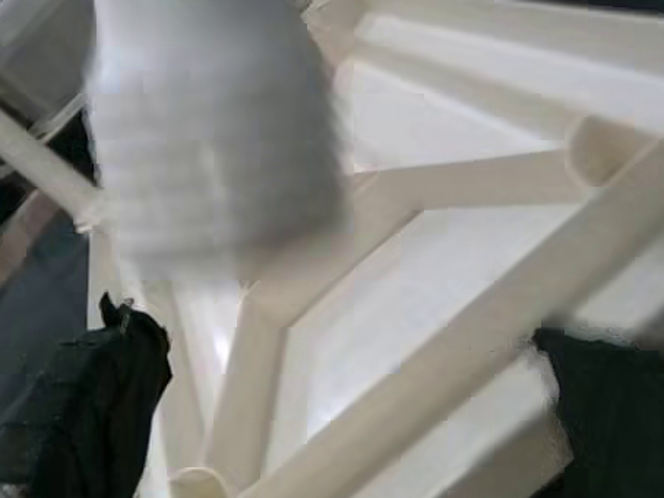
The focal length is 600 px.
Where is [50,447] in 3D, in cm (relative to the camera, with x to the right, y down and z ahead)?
(-3.1, 2.2, 6.3)

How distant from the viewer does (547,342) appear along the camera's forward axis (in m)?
0.101

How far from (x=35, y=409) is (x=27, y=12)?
2.411 ft

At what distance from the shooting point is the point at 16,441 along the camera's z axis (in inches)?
2.47

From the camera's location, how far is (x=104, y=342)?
0.085 m

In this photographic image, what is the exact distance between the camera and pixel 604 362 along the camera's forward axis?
87mm

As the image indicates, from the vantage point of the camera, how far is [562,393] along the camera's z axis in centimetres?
9.5

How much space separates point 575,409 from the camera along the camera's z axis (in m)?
0.091

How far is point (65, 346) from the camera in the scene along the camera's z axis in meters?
0.084

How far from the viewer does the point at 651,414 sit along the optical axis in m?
0.076

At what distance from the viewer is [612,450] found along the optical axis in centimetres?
8.4

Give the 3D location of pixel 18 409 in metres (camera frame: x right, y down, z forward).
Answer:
(-0.037, 0.019, 0.068)

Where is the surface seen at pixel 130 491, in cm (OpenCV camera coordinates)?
(-2.9, 3.6, 8.5)
